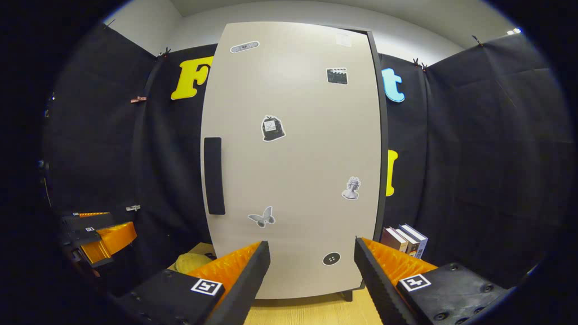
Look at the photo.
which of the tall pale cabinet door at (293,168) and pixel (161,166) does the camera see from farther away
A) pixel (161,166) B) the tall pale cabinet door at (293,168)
A
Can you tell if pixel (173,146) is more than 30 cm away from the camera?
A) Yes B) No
A
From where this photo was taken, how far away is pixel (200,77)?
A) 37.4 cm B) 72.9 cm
B
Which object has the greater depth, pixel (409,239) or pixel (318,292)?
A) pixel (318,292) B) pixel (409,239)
B
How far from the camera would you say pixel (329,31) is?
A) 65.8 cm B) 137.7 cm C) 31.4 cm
C
